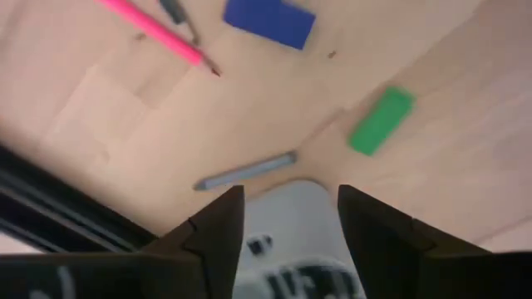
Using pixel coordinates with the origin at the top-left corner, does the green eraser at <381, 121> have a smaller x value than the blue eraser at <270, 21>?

No.

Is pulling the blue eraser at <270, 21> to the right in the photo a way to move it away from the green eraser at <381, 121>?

No.

